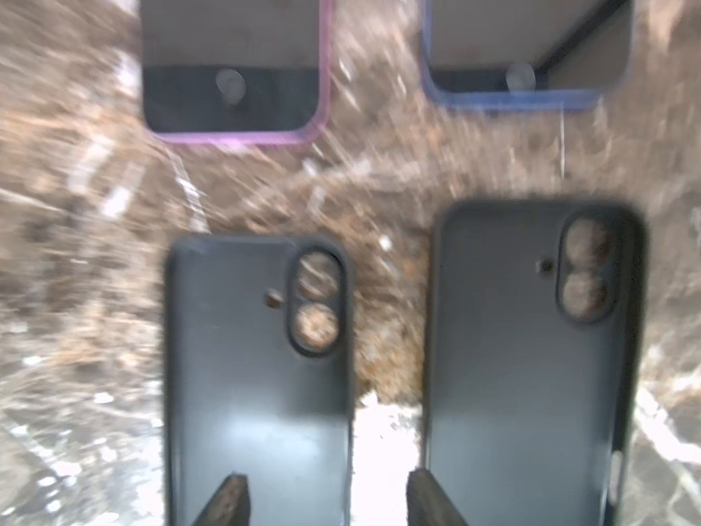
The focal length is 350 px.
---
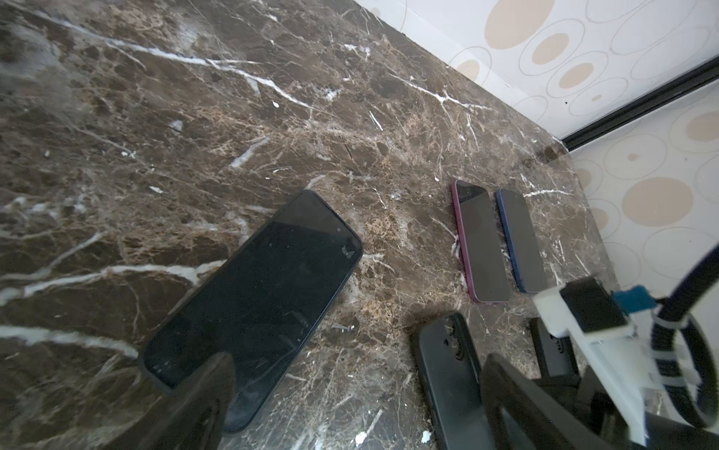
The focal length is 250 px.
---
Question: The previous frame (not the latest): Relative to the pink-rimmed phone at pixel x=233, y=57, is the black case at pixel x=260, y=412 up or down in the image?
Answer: down

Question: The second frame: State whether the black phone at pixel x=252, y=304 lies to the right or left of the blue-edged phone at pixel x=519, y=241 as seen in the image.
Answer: left

